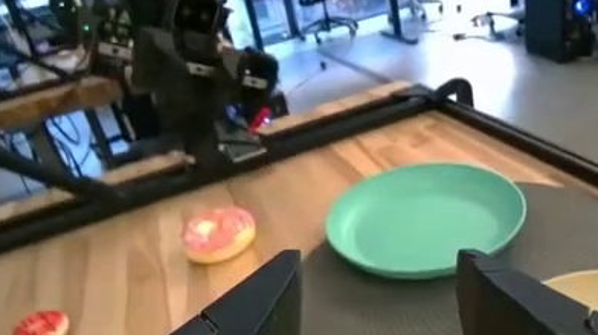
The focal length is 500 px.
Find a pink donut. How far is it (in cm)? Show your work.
Location: (218, 235)
Edges: (182, 241), (255, 228)
Apparent size = √((255 − 182)² + (241 − 228)²) = 74 px
True size ≈ 8.0 cm
Depth = focal length × true size ÷ apparent size = 500 × 8.0 ÷ 74 = 54.1 cm
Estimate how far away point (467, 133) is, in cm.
70.2
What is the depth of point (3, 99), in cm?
149.3
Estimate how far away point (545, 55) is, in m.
3.552
